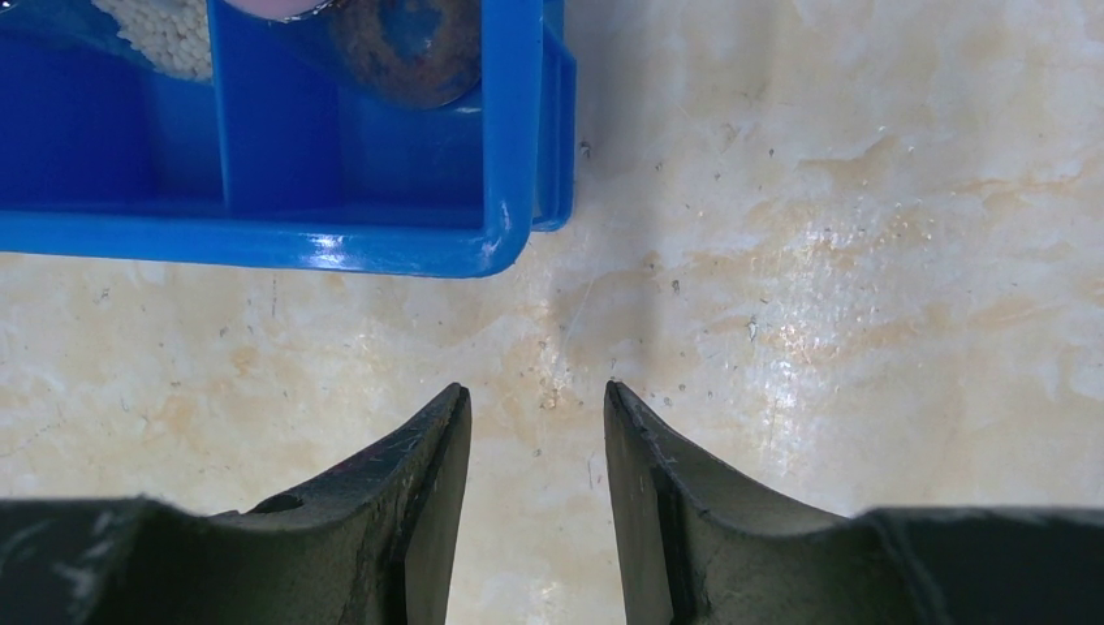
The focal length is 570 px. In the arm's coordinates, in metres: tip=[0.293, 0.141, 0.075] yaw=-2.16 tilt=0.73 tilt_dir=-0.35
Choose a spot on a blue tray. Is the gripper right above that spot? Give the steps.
Blue tray: pixel (262, 169)
Going straight down, the gripper lands at: (575, 344)
Error right in the picture ≈ -0.084 m
Error up in the picture ≈ 0.059 m
Picture right, in the arm's axes = (cos(yaw), sin(yaw)) = (cos(-2.16), sin(-2.16)) = (-0.556, -0.831)
Picture up, in the arm's axes = (-sin(yaw), cos(yaw)) = (0.831, -0.556)
Move = error right · picture right + error up · picture up = -0.084 · (-0.556, -0.831) + 0.059 · (0.831, -0.556) = (0.096, 0.037) m
Target = tip + move = (0.293, 0.141) + (0.096, 0.037) = (0.389, 0.178) m
Distance to move = √(0.096² + 0.037²) = 0.103 m
Lined up (within 0.02 m)? 0.103 ≥ 0.02, so no
